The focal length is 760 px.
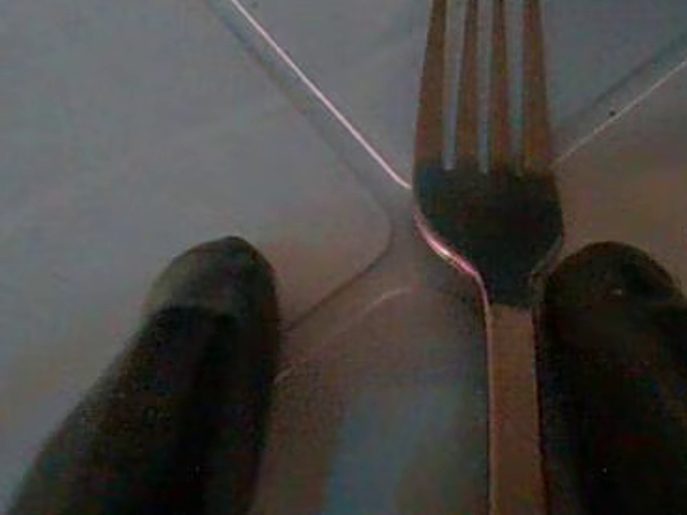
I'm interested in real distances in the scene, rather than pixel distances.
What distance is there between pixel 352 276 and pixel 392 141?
25mm

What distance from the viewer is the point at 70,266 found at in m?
0.111

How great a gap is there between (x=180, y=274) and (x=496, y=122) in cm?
6.1

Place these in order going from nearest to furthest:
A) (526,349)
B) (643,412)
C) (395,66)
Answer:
(643,412), (526,349), (395,66)

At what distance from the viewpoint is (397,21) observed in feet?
0.457

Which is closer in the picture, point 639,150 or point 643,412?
point 643,412

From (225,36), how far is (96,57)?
2.4 cm

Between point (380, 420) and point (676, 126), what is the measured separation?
0.074 meters

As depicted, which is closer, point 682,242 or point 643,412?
point 643,412

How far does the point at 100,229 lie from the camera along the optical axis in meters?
0.115

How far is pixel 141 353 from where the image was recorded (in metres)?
0.074

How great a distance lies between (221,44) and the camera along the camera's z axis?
138 millimetres

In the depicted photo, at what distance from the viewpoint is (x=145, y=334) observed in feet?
0.251

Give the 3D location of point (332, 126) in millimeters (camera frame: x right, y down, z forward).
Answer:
(-2, -22, 125)

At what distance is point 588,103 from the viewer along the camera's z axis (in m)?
0.131

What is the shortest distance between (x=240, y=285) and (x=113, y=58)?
6.8 cm

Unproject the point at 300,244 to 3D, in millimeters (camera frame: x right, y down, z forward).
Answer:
(-6, -2, 114)

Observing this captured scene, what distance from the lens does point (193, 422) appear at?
0.220 ft

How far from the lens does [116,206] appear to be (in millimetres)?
117

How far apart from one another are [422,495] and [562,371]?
0.024 meters

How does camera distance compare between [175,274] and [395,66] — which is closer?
[175,274]

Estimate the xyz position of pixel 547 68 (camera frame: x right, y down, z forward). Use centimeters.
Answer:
(3.7, -3.4, 13.4)

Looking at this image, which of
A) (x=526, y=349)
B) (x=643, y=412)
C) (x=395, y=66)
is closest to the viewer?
(x=643, y=412)
